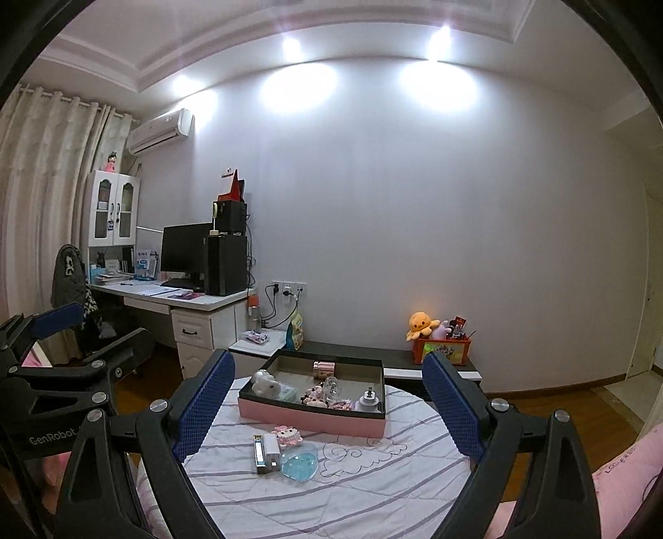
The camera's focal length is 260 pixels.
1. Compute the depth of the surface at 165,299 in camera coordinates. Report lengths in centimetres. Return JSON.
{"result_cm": 124}
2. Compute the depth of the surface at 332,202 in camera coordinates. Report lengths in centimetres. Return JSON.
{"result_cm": 152}
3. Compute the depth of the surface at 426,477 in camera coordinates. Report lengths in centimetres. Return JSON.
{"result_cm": 27}
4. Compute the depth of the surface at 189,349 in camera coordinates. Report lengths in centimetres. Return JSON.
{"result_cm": 125}
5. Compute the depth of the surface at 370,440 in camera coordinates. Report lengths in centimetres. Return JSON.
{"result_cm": 38}
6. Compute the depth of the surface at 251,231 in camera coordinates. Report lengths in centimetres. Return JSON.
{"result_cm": 165}
